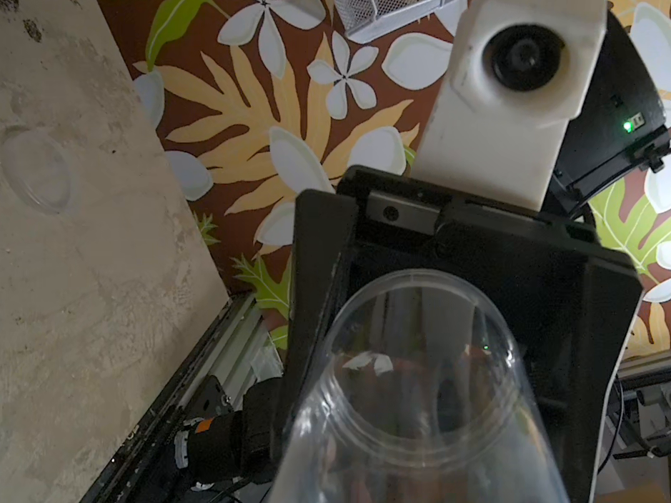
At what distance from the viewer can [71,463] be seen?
0.397 meters

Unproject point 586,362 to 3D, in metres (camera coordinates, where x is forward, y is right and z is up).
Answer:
(0.131, 0.075, -0.031)

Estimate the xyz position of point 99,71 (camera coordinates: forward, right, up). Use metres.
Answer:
(0.593, -0.251, 0.180)

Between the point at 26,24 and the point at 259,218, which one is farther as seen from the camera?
the point at 259,218

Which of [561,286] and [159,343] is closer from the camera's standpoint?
[561,286]

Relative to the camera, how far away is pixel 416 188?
17.9 centimetres

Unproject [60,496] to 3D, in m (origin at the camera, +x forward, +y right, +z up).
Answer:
(0.379, -0.201, -0.173)

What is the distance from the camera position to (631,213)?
25.94 inches

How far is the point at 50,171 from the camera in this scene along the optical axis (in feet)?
1.562

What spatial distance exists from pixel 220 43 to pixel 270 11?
0.079 metres

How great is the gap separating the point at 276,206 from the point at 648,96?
1.948 feet

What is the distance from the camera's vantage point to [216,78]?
708mm

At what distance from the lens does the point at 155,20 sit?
2.296ft

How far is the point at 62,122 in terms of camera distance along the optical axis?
0.512 m

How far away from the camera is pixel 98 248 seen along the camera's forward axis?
1.645 ft

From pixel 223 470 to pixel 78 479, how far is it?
0.132 m

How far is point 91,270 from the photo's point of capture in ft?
1.591

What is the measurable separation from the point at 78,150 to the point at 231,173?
24.6 cm

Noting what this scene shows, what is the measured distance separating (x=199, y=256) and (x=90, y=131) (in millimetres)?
193

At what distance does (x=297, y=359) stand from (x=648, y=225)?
71.6cm

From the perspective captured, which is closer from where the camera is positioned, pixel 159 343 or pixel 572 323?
pixel 572 323

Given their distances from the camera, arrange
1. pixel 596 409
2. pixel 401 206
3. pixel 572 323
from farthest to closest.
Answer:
pixel 401 206 > pixel 572 323 > pixel 596 409

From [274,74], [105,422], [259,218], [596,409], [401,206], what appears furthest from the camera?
[259,218]
